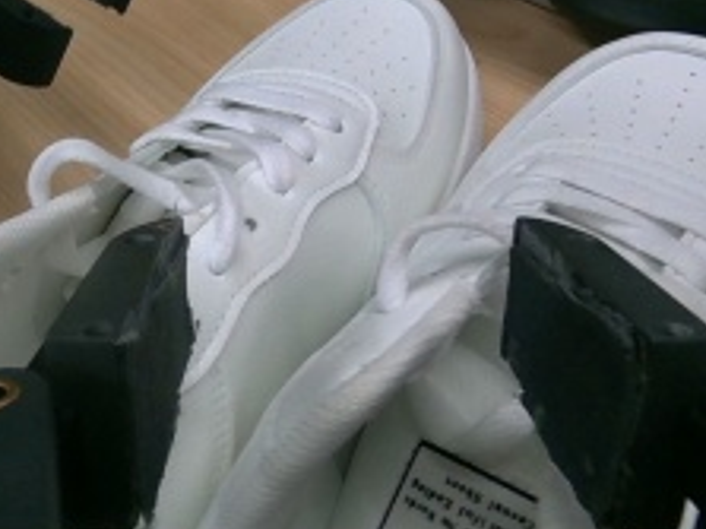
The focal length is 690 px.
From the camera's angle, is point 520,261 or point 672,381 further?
point 520,261

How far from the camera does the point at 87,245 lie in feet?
0.521

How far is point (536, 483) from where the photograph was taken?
117mm

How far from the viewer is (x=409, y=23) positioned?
0.729ft

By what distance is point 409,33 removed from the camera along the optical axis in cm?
22.0

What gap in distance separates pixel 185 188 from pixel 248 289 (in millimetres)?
34

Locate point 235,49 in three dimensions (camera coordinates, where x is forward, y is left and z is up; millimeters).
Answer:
(314, 55, 101)

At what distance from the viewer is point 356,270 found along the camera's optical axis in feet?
0.576

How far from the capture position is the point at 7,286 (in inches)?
5.69

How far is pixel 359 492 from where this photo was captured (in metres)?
0.147

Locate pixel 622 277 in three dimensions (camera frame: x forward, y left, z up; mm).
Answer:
(86, -32, -1)

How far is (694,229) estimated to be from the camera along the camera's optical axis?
0.153 metres

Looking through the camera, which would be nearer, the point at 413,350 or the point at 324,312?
the point at 413,350

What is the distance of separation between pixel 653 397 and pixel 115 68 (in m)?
0.305

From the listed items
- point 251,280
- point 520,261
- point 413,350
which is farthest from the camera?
point 251,280

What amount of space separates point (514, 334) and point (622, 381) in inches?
1.00

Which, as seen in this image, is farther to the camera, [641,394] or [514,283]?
[514,283]

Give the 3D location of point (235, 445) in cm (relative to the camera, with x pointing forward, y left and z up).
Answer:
(13.4, 2.3, -3.5)

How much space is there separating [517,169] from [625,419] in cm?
10.4

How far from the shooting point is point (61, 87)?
317 millimetres

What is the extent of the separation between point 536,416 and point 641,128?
115 mm

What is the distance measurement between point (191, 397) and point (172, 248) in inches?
1.76

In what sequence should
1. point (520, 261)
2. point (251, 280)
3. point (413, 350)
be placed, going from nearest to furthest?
point (520, 261)
point (413, 350)
point (251, 280)
